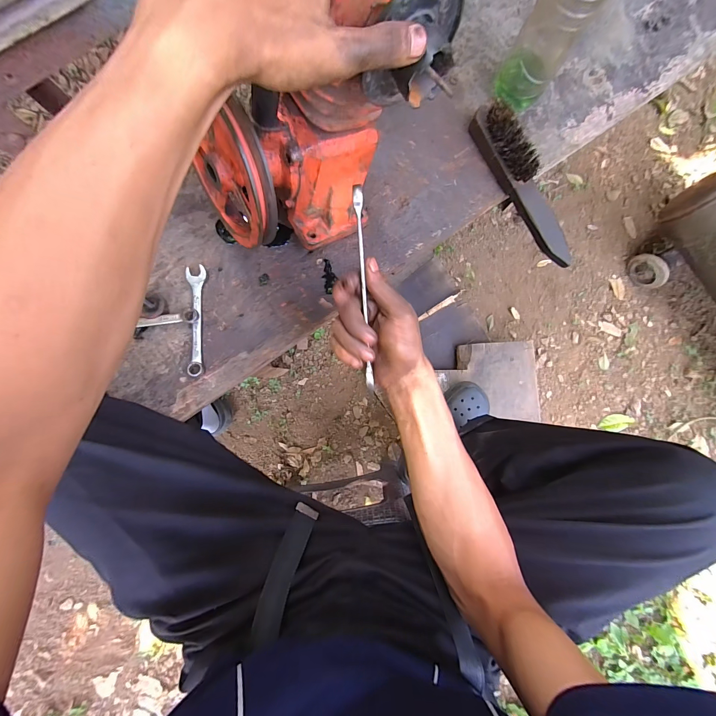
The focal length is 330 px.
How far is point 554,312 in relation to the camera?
35.21 inches

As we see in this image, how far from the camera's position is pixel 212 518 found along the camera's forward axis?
37.6 cm

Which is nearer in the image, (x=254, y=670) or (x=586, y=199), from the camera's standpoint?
(x=254, y=670)

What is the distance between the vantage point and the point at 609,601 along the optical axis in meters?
0.323

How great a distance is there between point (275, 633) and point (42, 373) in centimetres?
35.7

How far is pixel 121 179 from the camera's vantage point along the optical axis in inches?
5.74

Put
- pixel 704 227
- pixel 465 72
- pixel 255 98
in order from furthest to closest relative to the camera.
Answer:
pixel 704 227
pixel 465 72
pixel 255 98

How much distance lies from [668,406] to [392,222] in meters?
0.964

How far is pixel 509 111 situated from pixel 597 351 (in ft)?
2.440

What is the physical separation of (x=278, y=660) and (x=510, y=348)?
2.480 feet

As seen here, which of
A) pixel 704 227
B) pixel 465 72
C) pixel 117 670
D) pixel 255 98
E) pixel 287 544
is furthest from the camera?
pixel 117 670

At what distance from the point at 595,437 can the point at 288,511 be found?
41.1 cm

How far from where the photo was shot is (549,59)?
1.253 feet

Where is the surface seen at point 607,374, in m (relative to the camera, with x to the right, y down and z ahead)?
(0.685, 0.047, 0.894)

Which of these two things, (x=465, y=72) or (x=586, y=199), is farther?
(x=586, y=199)

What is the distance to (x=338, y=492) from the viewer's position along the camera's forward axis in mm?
845

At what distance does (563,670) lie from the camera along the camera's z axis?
23.2 centimetres

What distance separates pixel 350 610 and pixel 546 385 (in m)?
0.767

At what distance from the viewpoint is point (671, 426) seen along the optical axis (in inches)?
34.44

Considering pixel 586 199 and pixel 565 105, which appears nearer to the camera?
pixel 565 105

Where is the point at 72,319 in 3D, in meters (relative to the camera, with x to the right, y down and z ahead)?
(-0.126, -0.017, 0.143)

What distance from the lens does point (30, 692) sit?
753 mm

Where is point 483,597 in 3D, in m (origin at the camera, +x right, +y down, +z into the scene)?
(0.118, 0.225, 0.306)
